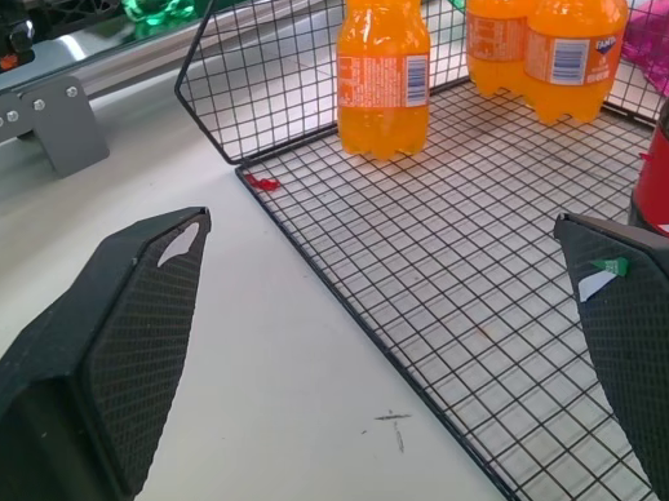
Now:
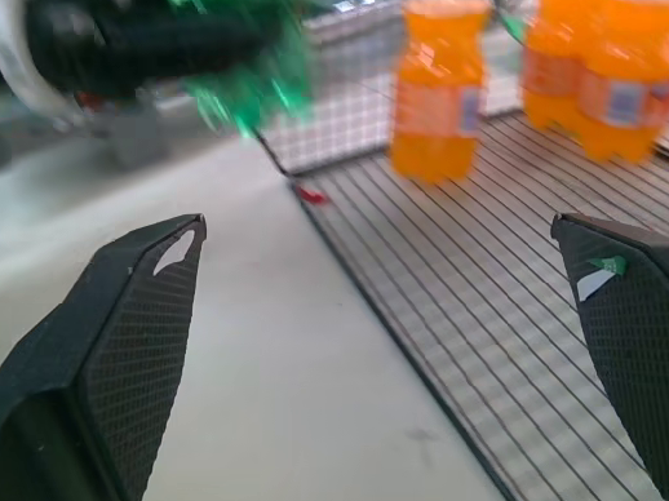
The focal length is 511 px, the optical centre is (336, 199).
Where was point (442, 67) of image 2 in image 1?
[384, 37]
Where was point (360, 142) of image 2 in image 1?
[308, 123]
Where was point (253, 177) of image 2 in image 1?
[199, 170]
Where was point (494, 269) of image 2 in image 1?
[456, 241]
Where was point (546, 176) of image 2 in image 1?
[500, 142]
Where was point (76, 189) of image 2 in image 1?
[5, 199]
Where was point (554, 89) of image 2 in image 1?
[501, 54]
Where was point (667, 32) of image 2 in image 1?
out of view
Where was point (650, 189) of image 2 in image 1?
[602, 146]
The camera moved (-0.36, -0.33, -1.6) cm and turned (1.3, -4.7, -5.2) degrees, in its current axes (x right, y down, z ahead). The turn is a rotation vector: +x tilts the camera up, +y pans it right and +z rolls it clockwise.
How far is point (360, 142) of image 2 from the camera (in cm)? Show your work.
In image 1: (308, 123)
Lens distortion: small
With the camera's turn undone = (308, 123) rotated by (-1.3, 4.7, 5.2) degrees = (356, 135)
Parallax in y = 135 - 142 = -7 px, too small to triangulate
Depth by eye ≈ 42.1 cm
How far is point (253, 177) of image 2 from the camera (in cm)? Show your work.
In image 1: (199, 170)
Lens distortion: small
With the camera's turn undone = (199, 170) rotated by (-1.3, 4.7, 5.2) degrees = (246, 172)
Parallax in x = 246 - 253 = -7 px, too small to triangulate
Depth by eye ≈ 39.4 cm
